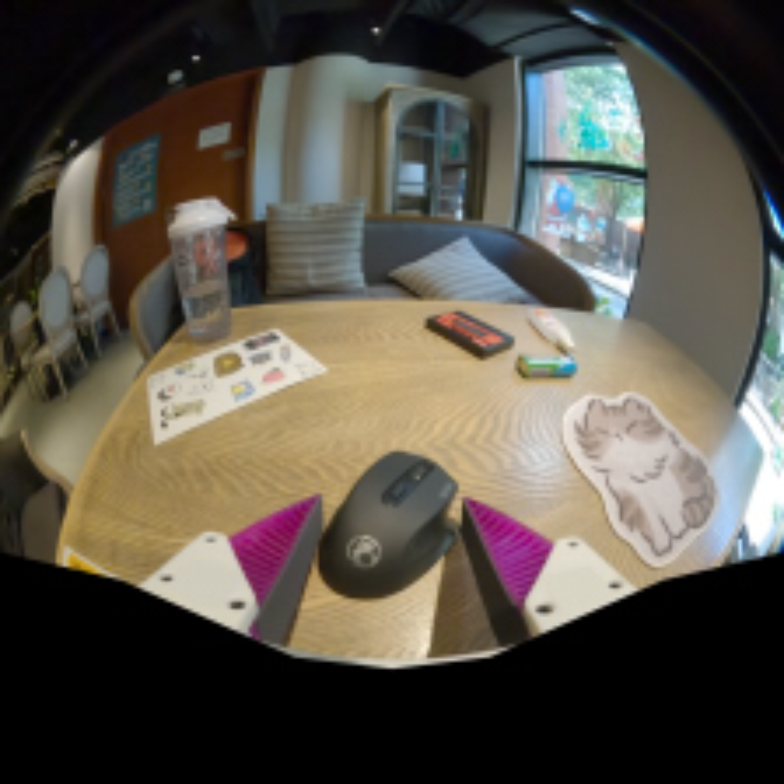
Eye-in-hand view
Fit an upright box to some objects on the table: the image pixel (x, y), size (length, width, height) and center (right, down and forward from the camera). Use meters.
black computer mouse: [393, 526]; [0.106, 0.068, 0.038]; [0.003, 0.088, 0.182] m

